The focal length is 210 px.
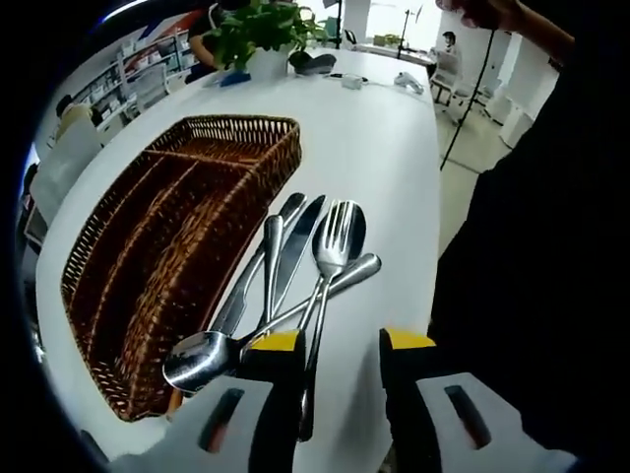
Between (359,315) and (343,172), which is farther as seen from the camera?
(343,172)

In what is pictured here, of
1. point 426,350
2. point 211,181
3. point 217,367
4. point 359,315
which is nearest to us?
point 426,350

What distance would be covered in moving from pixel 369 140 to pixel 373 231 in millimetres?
172

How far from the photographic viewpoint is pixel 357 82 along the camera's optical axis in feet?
1.399

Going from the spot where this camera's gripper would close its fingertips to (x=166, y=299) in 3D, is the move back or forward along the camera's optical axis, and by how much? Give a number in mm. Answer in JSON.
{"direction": "back", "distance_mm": 25}

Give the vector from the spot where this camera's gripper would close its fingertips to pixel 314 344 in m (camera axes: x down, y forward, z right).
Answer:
(0.025, 0.017, -0.012)

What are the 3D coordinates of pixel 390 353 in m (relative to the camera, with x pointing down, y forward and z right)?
(0.051, 0.085, 0.026)

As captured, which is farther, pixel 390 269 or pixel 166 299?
pixel 390 269

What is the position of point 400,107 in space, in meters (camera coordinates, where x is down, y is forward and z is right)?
(-0.312, 0.391, 0.152)

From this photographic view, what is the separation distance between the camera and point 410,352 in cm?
8.1

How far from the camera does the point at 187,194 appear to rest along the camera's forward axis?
18.0cm

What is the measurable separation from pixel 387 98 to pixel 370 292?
49.3cm

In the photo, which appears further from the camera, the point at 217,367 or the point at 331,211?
the point at 331,211

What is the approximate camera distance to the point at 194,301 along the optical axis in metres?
0.128

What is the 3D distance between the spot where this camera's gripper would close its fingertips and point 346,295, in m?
0.043

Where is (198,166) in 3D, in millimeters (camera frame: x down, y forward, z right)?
(-83, 179, -148)

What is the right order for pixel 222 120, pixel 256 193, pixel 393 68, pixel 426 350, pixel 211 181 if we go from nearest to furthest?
pixel 426 350 < pixel 256 193 < pixel 211 181 < pixel 222 120 < pixel 393 68

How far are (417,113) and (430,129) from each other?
0.081m

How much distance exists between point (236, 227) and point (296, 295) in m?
0.077

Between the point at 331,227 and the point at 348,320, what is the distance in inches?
3.12

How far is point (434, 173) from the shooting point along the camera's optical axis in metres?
0.260

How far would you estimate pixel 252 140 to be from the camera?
10.07 inches

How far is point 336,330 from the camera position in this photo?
0.488 ft

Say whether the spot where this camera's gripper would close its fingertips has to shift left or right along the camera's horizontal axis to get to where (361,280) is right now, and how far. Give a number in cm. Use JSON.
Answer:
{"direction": "right", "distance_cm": 2.5}

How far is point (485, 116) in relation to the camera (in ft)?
8.786

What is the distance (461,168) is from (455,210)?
574 millimetres

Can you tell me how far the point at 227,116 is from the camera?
230 millimetres
